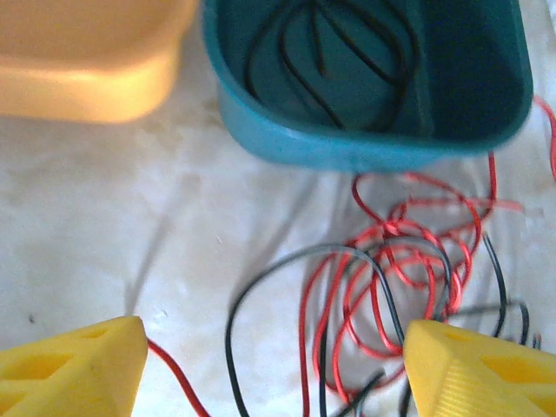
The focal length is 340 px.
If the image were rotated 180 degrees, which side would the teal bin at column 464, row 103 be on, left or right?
left

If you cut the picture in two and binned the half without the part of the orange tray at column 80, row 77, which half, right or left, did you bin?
right

